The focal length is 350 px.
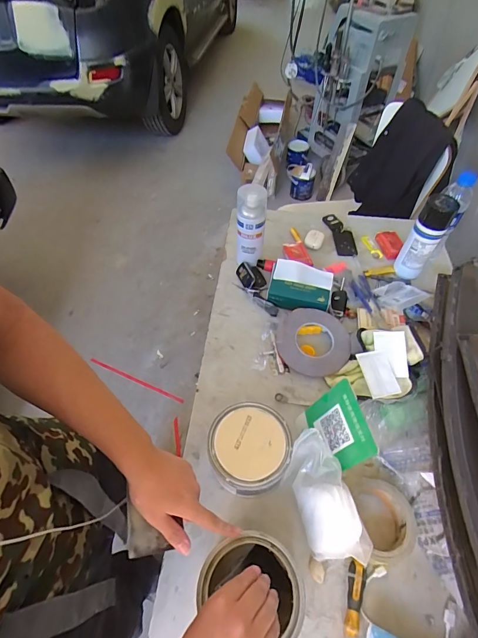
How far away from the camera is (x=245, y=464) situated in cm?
51.8

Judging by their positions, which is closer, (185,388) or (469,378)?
(469,378)

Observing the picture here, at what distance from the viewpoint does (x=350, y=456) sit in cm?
50.5

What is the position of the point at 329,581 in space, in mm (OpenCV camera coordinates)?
(129, 375, 494)

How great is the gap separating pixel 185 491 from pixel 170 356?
1.081 m

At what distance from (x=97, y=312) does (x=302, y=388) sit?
1.244 m

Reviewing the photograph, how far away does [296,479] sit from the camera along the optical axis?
0.524 meters

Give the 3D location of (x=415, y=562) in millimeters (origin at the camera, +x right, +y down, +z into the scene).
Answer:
(260, 358, 510)

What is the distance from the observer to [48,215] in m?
1.901

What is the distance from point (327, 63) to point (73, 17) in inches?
52.93

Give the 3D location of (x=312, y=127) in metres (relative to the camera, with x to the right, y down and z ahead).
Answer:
(0.482, -1.261, 2.285)

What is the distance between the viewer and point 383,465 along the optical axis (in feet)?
1.852

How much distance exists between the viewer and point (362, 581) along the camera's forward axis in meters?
0.478

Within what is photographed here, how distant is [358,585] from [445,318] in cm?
47.9

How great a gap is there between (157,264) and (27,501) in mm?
1607

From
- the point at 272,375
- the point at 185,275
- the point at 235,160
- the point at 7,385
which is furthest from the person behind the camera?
the point at 235,160

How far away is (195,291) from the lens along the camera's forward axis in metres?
1.719

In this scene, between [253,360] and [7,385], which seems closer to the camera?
[7,385]

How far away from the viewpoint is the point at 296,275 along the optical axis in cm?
75.5

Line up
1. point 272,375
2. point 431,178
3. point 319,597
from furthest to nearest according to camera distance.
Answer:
point 431,178, point 272,375, point 319,597

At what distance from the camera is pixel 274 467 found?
0.522 meters

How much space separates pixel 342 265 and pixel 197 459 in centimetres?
55.7

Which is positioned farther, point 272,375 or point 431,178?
point 431,178
